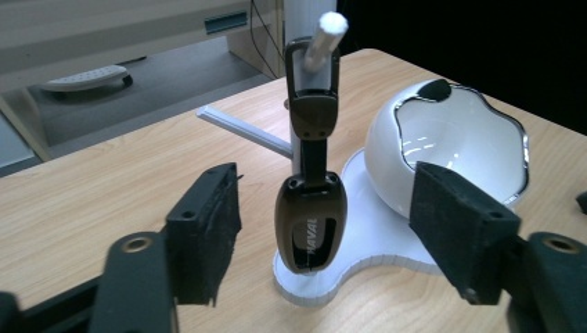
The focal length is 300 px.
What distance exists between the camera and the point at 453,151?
304mm

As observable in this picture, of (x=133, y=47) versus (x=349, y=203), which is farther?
(x=133, y=47)

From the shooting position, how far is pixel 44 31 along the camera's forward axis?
3.326 feet

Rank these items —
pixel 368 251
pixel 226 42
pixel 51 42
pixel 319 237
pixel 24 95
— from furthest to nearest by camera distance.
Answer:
1. pixel 226 42
2. pixel 24 95
3. pixel 51 42
4. pixel 368 251
5. pixel 319 237

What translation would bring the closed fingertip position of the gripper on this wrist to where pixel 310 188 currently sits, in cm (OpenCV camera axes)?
(-0.1, 0.3, 3.0)

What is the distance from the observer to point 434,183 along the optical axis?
8.9cm

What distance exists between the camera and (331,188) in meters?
0.144

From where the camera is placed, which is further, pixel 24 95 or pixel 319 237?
pixel 24 95

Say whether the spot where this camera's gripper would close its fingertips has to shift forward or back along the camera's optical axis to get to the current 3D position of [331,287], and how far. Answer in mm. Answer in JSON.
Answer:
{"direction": "forward", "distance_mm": 119}

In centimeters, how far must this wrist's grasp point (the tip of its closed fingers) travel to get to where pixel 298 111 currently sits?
3.0

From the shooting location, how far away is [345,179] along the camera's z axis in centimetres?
31.9

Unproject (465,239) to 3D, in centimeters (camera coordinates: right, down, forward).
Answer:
(4.4, 1.8, 7.6)

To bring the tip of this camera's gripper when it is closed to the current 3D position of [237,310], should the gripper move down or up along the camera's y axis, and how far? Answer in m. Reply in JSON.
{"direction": "down", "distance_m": 0.104}

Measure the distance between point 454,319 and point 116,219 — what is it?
0.314m

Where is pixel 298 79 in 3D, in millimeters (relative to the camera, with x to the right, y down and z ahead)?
(2, -33, 115)

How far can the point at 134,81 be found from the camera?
1.723 m

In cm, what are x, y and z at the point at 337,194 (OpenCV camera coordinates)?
(2.1, 1.4, 14.7)

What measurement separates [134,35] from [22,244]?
1.144 metres

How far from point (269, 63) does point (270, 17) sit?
0.253 metres

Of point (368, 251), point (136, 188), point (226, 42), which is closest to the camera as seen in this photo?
point (368, 251)

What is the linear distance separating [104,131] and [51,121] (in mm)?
300

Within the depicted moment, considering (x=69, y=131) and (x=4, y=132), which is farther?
(x=69, y=131)

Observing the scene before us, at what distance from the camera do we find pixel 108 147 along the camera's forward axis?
38.0 cm

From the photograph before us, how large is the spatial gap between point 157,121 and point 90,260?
129.6 cm

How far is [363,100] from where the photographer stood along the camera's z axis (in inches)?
18.05

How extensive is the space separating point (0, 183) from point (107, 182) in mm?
118

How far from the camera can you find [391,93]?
47.4 centimetres
